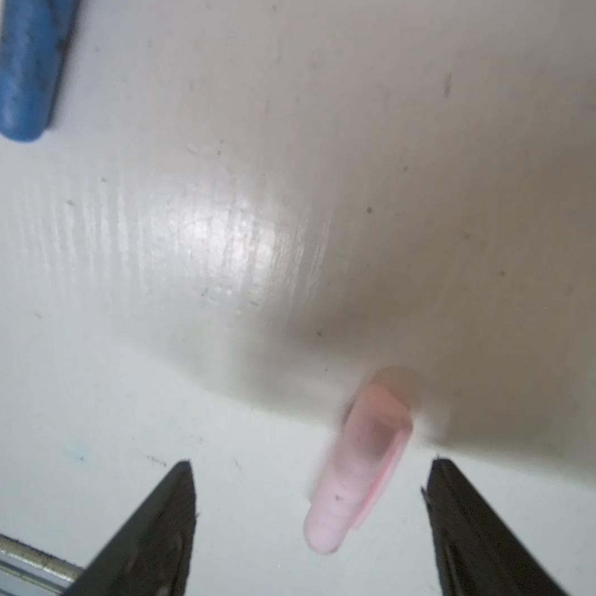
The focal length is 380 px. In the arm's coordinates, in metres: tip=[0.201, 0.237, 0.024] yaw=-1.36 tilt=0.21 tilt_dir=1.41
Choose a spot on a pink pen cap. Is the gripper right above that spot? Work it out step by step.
Pink pen cap: pixel (356, 466)
Going straight down, the gripper lands at: (320, 426)
Gap right in the image ≈ 0.011 m
Gap up in the image ≈ -0.004 m
Image right, in the arm's axes = (cos(yaw), sin(yaw)) = (cos(-1.36), sin(-1.36)) = (0.209, -0.978)
Image up, in the arm's axes = (-sin(yaw), cos(yaw)) = (0.978, 0.209)
Move = gap right × image right + gap up × image up = 0.011 × (0.209, -0.978) + (-0.004) × (0.978, 0.209) = (-0.002, -0.012) m
Target = tip + move = (0.201, 0.237) + (-0.002, -0.012) = (0.199, 0.225) m
Length of the move = √((-0.002)² + (-0.012)²) = 0.012 m
Lined up (within 0.02 m)? 0.012 < 0.02, so yes
